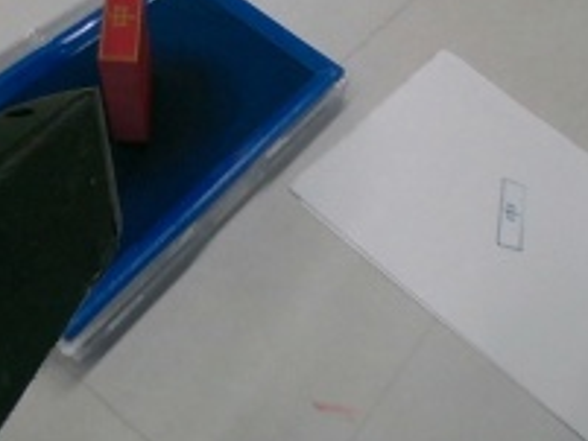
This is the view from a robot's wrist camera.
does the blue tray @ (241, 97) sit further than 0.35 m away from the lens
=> no
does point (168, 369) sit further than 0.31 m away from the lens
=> no
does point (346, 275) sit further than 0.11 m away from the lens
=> yes
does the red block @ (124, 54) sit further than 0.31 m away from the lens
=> no
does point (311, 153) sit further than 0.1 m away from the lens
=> yes
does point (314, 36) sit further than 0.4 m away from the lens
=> no
